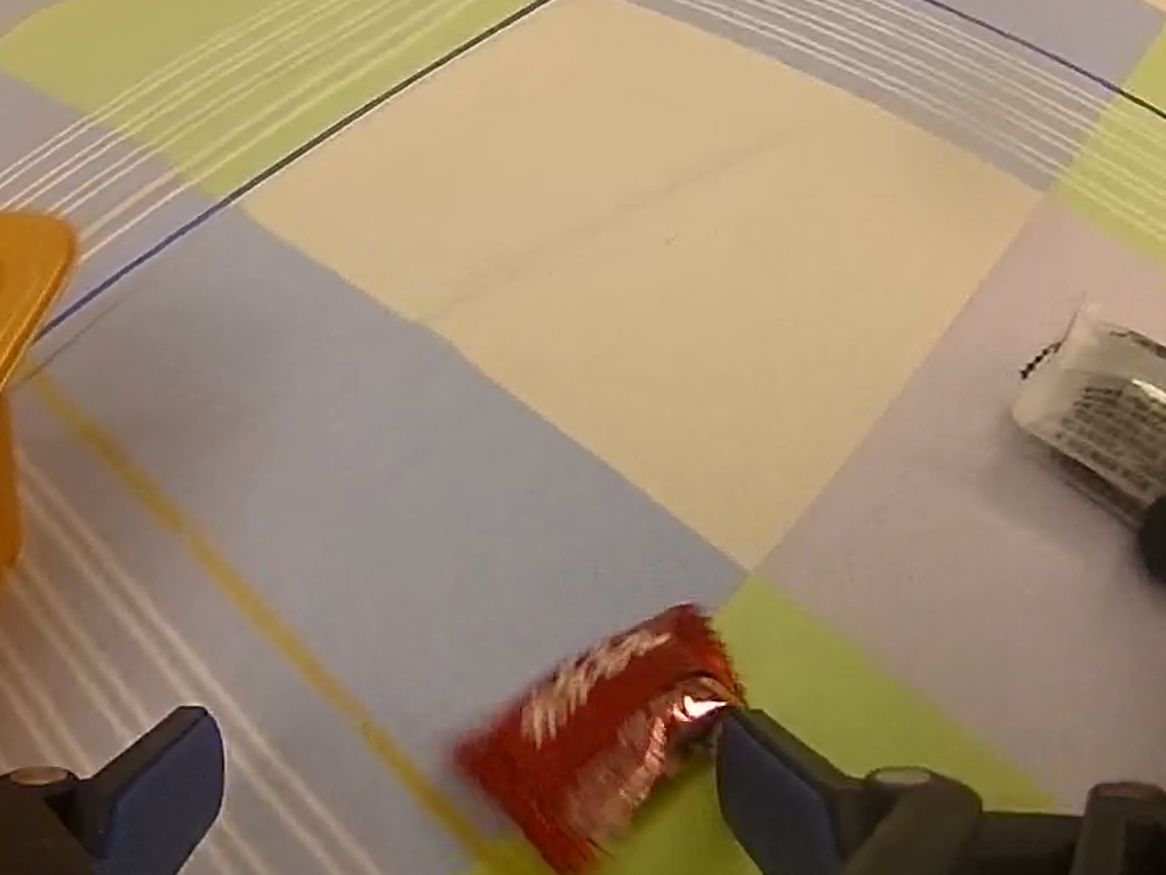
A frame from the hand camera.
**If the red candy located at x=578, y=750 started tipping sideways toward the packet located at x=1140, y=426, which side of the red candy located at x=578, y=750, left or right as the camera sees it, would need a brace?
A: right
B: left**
A: right

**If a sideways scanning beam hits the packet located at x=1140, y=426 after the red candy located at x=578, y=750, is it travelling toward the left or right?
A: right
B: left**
A: right

